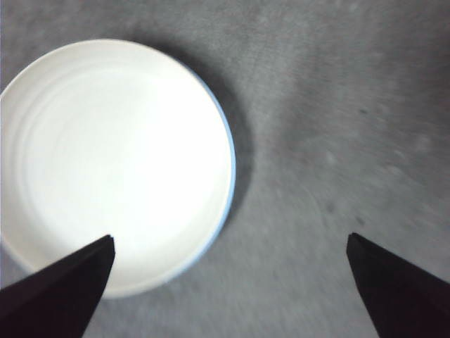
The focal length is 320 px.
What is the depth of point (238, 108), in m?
0.264
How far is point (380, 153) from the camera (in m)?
0.247
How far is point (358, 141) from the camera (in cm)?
25.0
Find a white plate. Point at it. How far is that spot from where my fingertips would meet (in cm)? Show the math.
Where the fingertips would meet: at (233, 244), depth ~ 12.3 cm
White plate: at (112, 161), depth ~ 27.0 cm
Forward = object depth - fingertip depth = 27.0 - 12.3 = 14.7 cm
Right of the fingertips ~ -10.1 cm
Down from the fingertips ~ -3.5 cm
Straight-line distance = sqrt(forward**2 + right**2 + down**2) = sqrt(14.7**2 + (-10.1)**2 + (-3.5)**2) = 18.2 cm
